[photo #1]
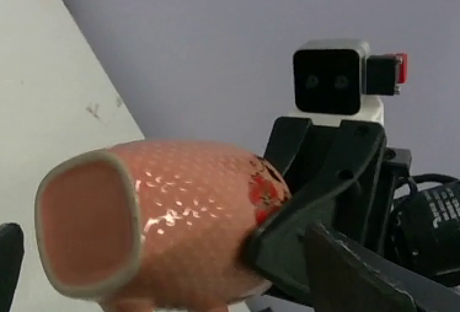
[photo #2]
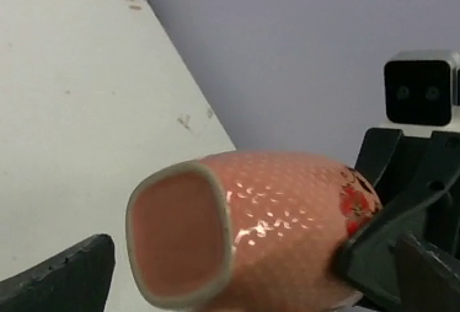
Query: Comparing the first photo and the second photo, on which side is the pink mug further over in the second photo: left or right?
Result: Right
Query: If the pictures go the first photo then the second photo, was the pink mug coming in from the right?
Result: No
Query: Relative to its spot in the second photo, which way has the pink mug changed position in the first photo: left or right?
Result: Left
